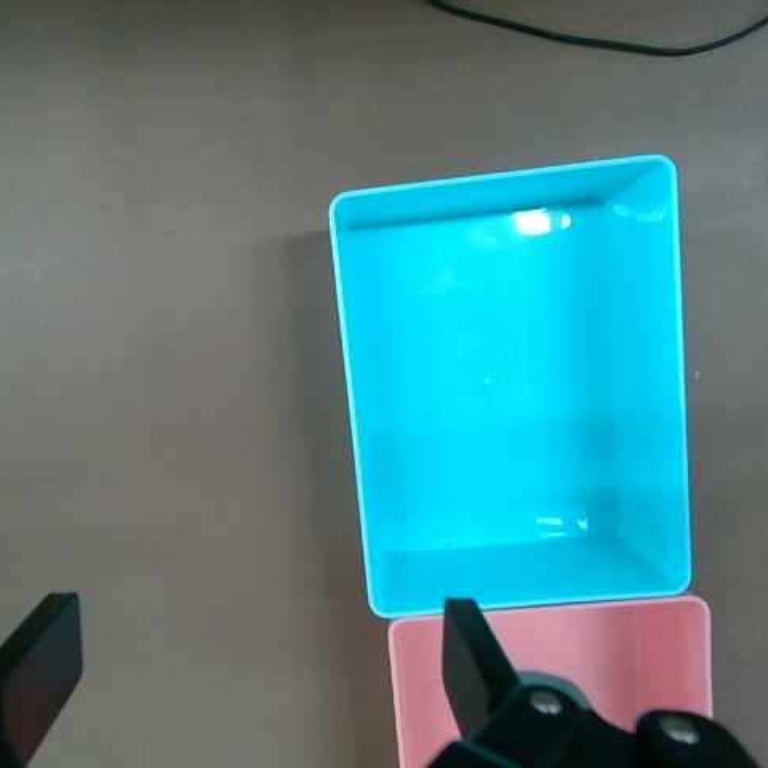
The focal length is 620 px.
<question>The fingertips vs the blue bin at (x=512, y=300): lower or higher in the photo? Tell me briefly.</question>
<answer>In the photo, the fingertips appear lower than the blue bin at (x=512, y=300).</answer>
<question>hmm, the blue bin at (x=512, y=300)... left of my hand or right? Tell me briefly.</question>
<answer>Going by the photo, right.</answer>
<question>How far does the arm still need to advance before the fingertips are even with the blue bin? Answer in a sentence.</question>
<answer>That'd be 15.3 in.</answer>
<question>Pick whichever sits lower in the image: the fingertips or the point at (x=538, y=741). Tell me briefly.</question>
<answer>The point at (x=538, y=741) is lower in the image.</answer>
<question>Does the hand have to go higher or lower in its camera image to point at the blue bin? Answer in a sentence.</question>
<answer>Nudge it up.</answer>
